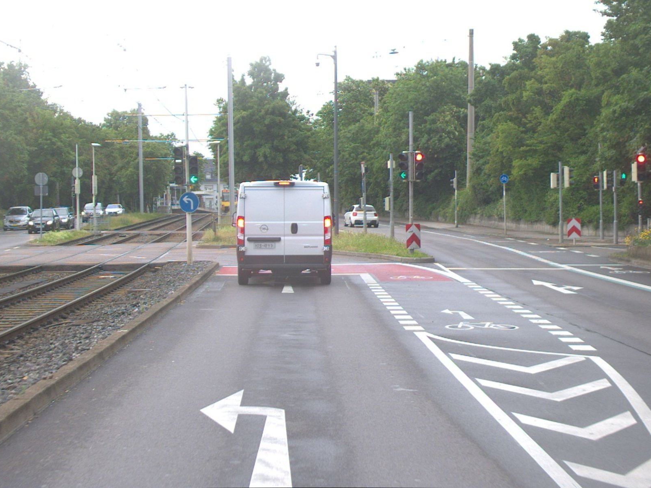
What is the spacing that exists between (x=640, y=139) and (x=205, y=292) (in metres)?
21.8

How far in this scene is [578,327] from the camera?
19.1 metres

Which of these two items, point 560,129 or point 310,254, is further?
point 560,129

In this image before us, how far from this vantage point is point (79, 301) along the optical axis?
91.8ft

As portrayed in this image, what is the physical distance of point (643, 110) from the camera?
127 feet

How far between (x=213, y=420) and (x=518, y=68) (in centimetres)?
6930

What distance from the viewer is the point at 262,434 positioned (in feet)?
32.1

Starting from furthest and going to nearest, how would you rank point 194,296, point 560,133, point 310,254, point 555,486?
point 560,133
point 310,254
point 194,296
point 555,486

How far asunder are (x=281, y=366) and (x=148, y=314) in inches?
245

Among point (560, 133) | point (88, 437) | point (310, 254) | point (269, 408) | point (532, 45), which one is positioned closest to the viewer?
point (88, 437)

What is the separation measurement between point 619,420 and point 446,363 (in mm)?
4058

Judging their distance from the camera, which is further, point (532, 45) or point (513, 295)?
point (532, 45)

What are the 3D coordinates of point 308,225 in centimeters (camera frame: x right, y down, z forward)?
(-35, -38, 2894)

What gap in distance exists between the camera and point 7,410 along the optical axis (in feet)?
32.7

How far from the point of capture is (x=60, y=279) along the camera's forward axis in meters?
36.2

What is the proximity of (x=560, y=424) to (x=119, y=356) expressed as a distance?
5.91 m

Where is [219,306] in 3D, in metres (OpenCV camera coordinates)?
(-1.76, 1.03, 23.17)

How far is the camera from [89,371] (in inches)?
503

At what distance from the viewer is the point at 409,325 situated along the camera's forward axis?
756 inches

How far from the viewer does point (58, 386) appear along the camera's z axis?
37.0 ft

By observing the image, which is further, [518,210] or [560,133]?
[518,210]

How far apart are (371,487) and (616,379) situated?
222 inches

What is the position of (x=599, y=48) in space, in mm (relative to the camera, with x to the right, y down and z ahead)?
(12958, -9201, 66129)
